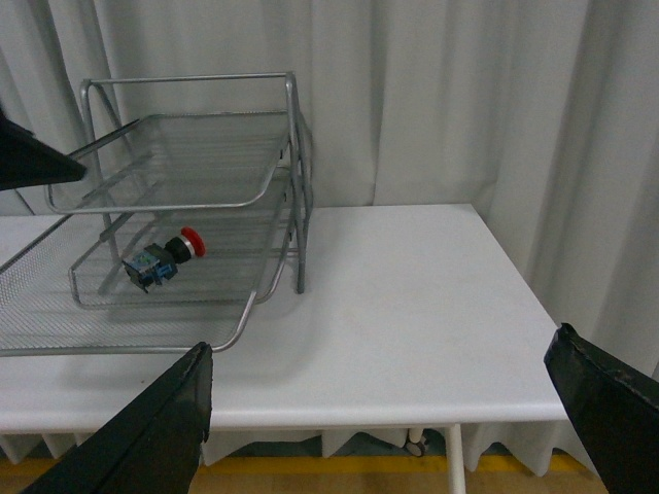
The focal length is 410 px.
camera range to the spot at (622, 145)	64.0 cm
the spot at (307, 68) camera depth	65.4 cm
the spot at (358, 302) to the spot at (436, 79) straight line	37.8 cm
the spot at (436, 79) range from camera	64.8 cm
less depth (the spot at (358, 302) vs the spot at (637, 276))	The spot at (358, 302)
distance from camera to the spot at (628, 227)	68.7 cm
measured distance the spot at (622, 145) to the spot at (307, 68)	51.3 cm
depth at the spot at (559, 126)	63.6 cm
